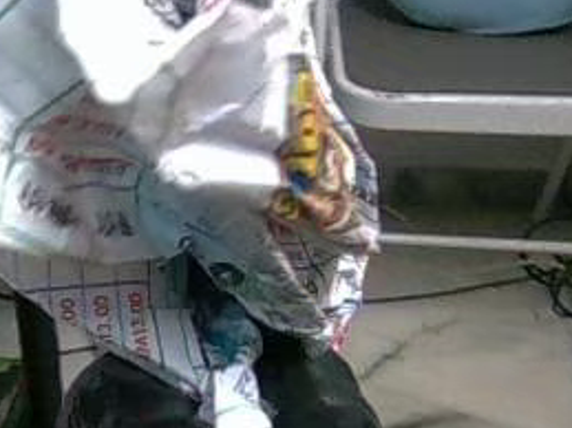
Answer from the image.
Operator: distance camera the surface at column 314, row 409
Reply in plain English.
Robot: Estimated at 7.3 cm.
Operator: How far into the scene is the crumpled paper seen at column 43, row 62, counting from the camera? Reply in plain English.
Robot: Roughly 6.7 cm from the viewpoint.
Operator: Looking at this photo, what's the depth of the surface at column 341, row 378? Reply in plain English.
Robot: The camera is 7.9 cm from the surface at column 341, row 378.
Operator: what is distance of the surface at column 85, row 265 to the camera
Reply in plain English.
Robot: 7.3 cm, roughly.
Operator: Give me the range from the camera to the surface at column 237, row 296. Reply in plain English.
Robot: Depth: 7.7 cm.
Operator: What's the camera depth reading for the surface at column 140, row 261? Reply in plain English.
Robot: Approximately 7.4 cm.
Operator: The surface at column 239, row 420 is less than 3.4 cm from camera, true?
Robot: no
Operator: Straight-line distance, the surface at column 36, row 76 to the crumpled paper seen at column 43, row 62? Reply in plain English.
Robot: Best guess: 0.1 cm.
